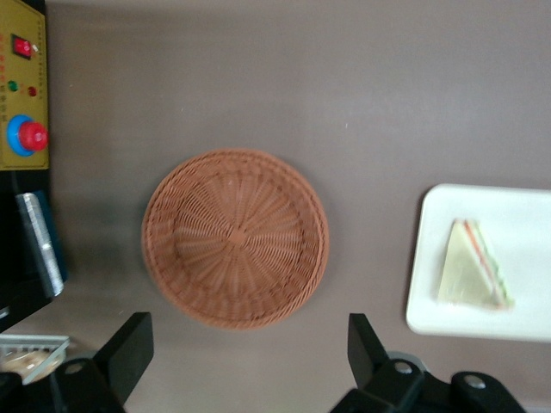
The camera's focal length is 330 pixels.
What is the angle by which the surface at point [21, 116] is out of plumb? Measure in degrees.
0°
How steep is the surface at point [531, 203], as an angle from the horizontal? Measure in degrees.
0°
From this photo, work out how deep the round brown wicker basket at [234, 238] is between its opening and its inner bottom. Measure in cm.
5 cm
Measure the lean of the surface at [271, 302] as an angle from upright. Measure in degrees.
40°
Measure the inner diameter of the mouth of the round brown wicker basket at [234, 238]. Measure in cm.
27 cm
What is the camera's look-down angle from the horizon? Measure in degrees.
80°
